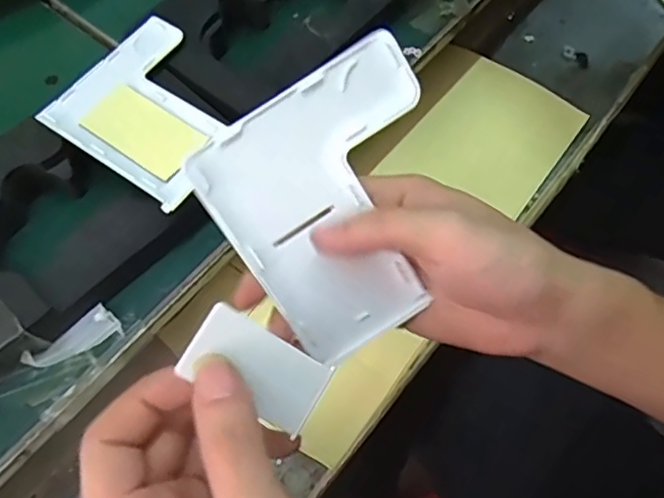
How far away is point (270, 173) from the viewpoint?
0.865 ft

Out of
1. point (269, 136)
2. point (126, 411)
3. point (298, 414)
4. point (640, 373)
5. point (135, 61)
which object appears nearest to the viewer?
point (126, 411)

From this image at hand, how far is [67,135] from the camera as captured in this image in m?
0.363

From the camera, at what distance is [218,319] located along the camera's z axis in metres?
0.212

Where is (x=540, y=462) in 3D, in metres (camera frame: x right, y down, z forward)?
(0.172, 0.176, 0.467)

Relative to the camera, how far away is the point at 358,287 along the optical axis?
0.282m

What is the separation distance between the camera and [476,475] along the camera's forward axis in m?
0.489

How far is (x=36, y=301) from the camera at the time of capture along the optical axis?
322 millimetres

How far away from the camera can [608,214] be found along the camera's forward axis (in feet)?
2.229

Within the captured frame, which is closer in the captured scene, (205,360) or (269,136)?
(205,360)

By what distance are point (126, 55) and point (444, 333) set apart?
0.292 meters

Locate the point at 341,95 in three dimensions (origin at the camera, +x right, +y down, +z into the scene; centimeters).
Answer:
(0.4, -7.1, 26.2)

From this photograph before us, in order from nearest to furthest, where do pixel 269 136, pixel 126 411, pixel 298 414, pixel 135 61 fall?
pixel 126 411, pixel 298 414, pixel 269 136, pixel 135 61

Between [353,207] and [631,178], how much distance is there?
488mm

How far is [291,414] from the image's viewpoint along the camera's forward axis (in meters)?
0.227

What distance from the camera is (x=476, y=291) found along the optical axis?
249mm

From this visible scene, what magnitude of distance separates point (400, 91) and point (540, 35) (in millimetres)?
437

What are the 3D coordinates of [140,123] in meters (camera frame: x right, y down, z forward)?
(-0.125, -0.082, 0.371)

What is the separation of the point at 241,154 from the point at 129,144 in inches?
5.44

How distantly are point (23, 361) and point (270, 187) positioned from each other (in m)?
0.186

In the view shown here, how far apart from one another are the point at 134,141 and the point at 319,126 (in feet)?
0.522

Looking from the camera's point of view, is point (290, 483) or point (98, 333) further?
point (290, 483)

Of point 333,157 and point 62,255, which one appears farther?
point 62,255
